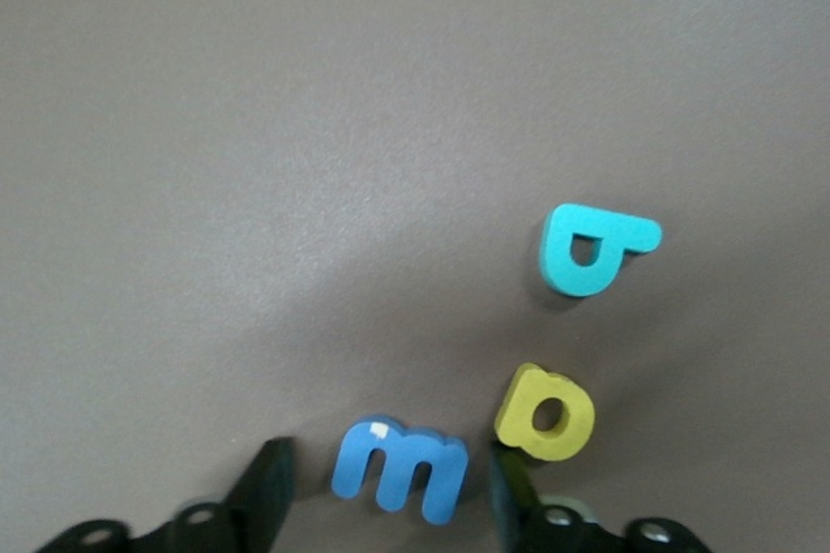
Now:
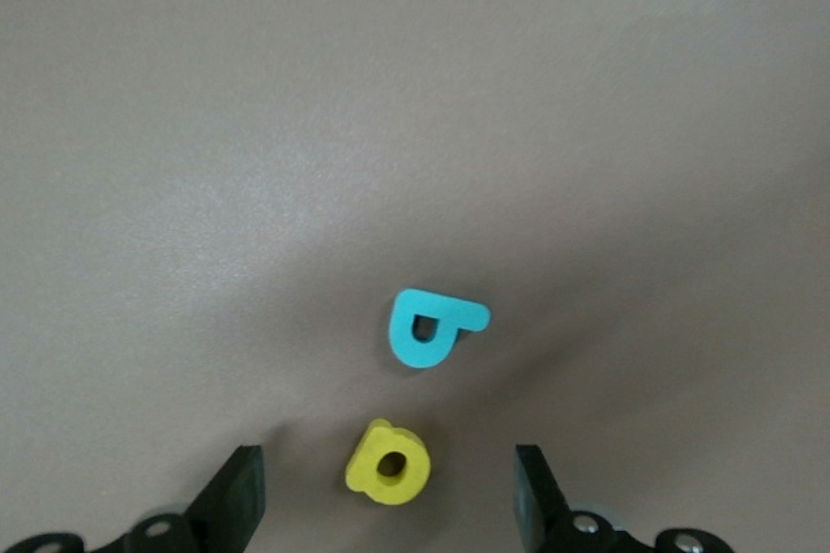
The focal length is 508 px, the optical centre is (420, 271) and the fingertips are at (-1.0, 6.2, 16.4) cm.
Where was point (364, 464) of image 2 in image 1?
[517, 414]
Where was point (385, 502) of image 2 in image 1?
[546, 459]
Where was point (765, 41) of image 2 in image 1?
out of view
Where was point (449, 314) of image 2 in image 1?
[614, 233]
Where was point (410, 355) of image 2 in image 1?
[569, 281]
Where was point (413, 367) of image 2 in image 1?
[573, 295]
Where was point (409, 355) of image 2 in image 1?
[568, 281]
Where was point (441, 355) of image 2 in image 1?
[606, 280]
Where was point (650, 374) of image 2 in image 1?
out of view
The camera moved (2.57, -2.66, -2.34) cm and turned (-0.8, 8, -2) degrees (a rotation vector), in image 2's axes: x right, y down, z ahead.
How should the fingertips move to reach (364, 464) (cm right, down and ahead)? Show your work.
Same point in image 1: (517, 414)
Lens distortion: small
Without the rotation = (517, 414) rotated by (0.8, -8, 2) degrees = (440, 406)
Disparity in x = 440 - 364 = 76 px
Pixels from centre = 440 - 420 = 20 px
Depth = (focal length * move right - pixels from centre * move ahead) / disparity = (508 * 2.57 - 20 * (-2.34)) / 76 = (1305.56 - (-46.8)) / 76 = 1352.36 / 76 = 17.8 cm
Right of the camera = (x - centre x) * depth / focal length = (364 - 420) * 17.8 / 508 = -2.0 cm
Down from the camera = (y - centre y) * depth / focal length = (464 - 271) * 17.8 / 508 = 6.8 cm
Offset = (right, down, depth) - fingertips = (-2.0, 6.8, 17.8) - (-1.0, 6.2, 16.4) = (-1.0, 0.6, 1.4) cm
Would closing now pinch that exact spot? maybe
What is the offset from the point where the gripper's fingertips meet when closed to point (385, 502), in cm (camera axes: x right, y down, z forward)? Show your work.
Same point in image 1: (546, 459)
Lens distortion: small
Without the rotation = (546, 459) rotated by (0.8, -8, 2) degrees = (466, 450)
Disparity in x = 466 - 385 = 81 px
Pixels from centre = 466 - 420 = 46 px
Depth = (focal length * move right - pixels from centre * move ahead) / disparity = (508 * 2.57 - 46 * (-2.34)) / 81 = (1305.56 - (-107.64)) / 81 = 1413.2 / 81 = 17.4 cm
Right of the camera = (x - centre x) * depth / focal length = (385 - 420) * 17.4 / 508 = -1.2 cm
Down from the camera = (y - centre y) * depth / focal length = (502 - 271) * 17.4 / 508 = 7.9 cm
Offset = (right, down, depth) - fingertips = (-1.2, 7.9, 17.4) - (-1.0, 6.2, 16.4) = (-0.2, 1.7, 1.0) cm
Would closing now pinch that exact spot? no
